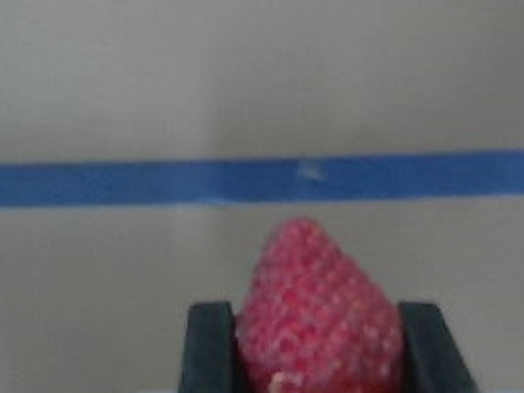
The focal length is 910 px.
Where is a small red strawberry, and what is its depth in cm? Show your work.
Position in the image: (320, 335)
Endpoints: (236, 334), (401, 334)
Apparent size = 401 - 236 = 165 px
Actual size ≈ 2.6 cm
Distance from the camera = focal length · actual size / apparent size = 910 · 2.6 / 165 = 14.3 cm
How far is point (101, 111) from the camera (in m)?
0.20
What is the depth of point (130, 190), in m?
0.21
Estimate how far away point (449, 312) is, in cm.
21.2
